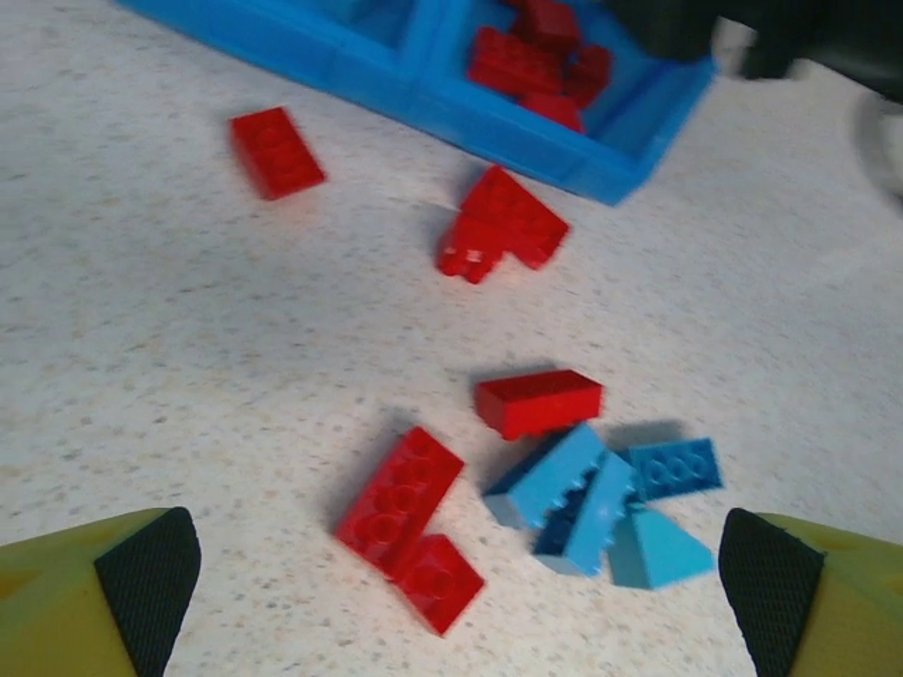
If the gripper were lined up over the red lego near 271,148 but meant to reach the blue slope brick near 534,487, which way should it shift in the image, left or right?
right

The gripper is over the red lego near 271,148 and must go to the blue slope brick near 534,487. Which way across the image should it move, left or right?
right

